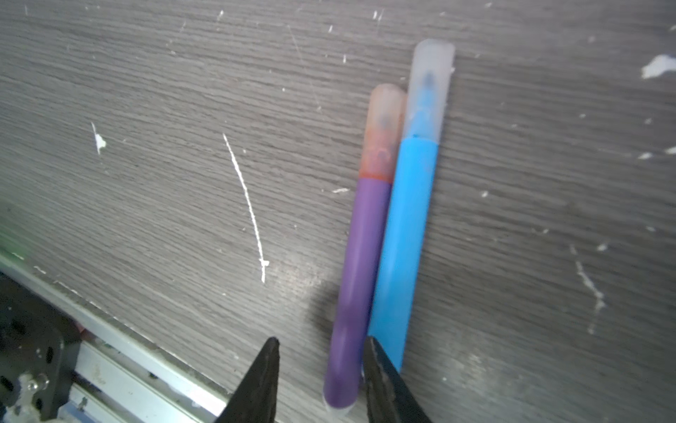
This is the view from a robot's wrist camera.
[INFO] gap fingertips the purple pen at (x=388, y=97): 0.099 meters
